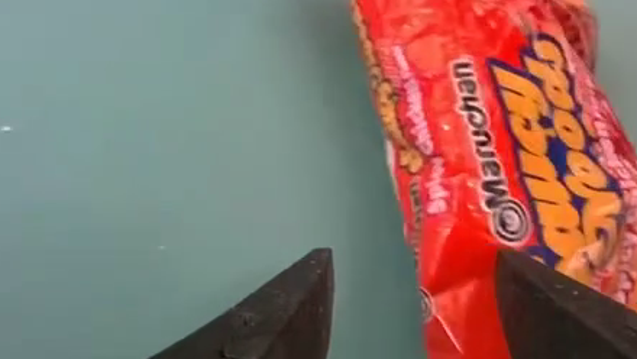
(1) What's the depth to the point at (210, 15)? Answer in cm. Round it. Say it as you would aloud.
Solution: Fifteen centimetres
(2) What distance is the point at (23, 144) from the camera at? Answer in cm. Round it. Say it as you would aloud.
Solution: Thirteen centimetres
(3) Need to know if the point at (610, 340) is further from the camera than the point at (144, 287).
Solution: No
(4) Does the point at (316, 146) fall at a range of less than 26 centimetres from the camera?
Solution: Yes
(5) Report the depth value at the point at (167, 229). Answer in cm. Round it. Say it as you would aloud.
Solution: Thirteen centimetres
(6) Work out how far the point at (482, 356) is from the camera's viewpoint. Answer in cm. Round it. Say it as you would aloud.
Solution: Ten centimetres
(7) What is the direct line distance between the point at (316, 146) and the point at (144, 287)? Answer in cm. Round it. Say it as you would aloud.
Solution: Six centimetres
